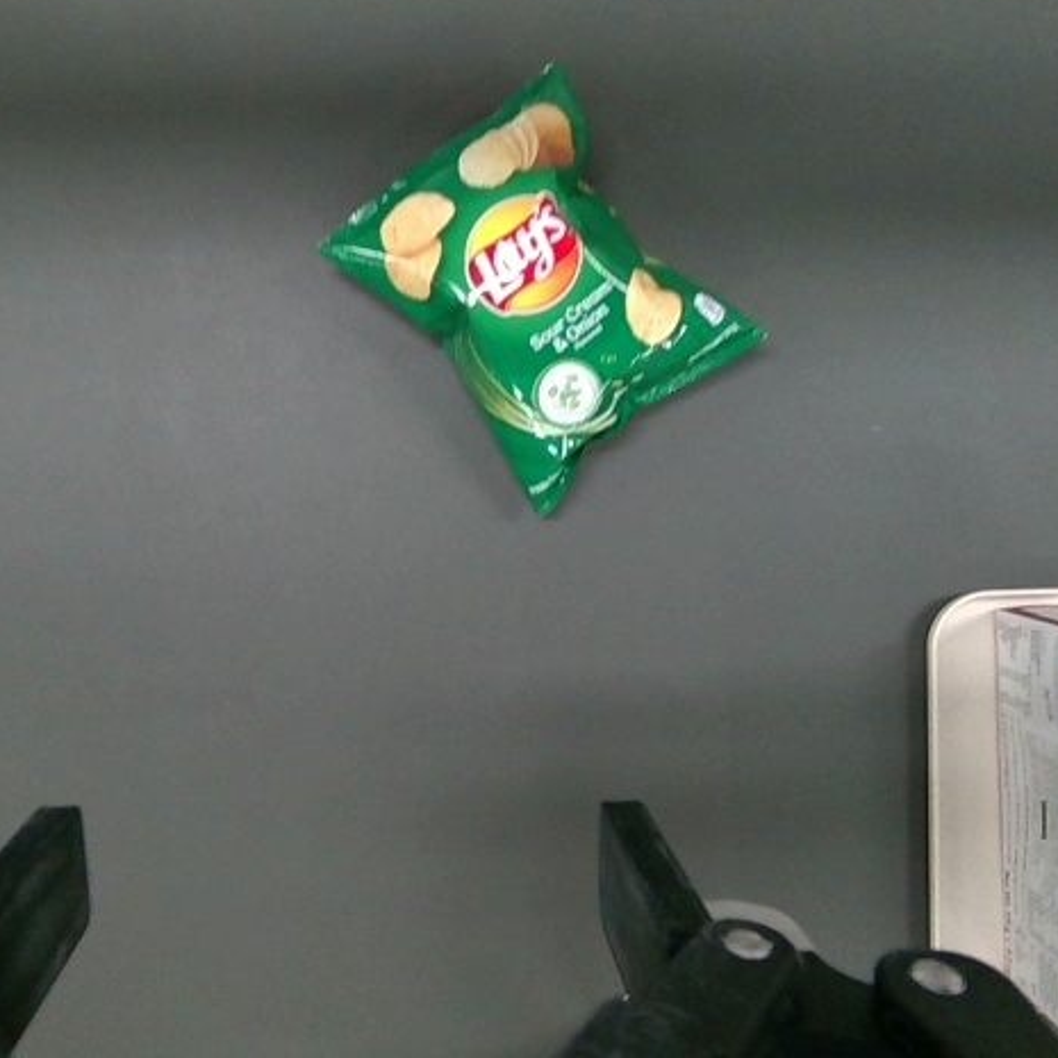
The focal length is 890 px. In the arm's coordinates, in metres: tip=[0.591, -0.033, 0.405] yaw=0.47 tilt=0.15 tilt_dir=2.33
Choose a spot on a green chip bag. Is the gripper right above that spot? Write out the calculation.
Green chip bag: at (542, 283)
Where the gripper would land: (406, 593)
Gap right in the image ≈ 0.078 m
Gap up in the image ≈ 0.175 m
Image right, in the arm's axes = (cos(yaw), sin(yaw)) = (cos(0.47), sin(0.47)) = (0.892, 0.453)
Image up, in the arm's axes = (-sin(yaw), cos(yaw)) = (-0.453, 0.892)
Move = gap right × image right + gap up × image up = 0.078 × (0.892, 0.453) + 0.175 × (-0.453, 0.892) = (-0.010, 0.191) m
Goal = tip + move = (0.591, -0.033) + (-0.010, 0.191) = (0.581, 0.158) m
Length of the move = √((-0.010)² + 0.191²) = 0.191 m
Lined up (within 0.02 m)? 0.191 ≥ 0.02, so no
